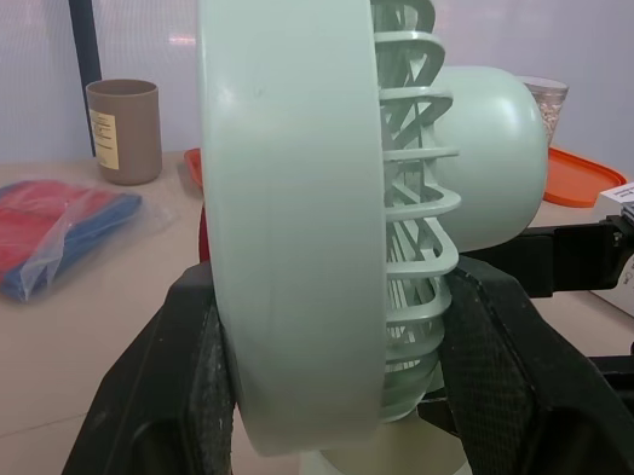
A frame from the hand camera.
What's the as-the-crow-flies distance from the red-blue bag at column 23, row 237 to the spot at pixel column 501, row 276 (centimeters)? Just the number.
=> 36.9
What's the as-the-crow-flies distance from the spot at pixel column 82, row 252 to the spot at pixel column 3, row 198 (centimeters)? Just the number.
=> 10.1
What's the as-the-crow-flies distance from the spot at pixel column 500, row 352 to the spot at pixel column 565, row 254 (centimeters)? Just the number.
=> 12.2
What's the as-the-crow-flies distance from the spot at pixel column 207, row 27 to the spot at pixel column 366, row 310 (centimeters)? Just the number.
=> 4.6
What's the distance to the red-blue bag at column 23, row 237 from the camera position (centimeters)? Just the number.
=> 35.0
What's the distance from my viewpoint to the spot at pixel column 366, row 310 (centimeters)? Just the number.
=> 6.7
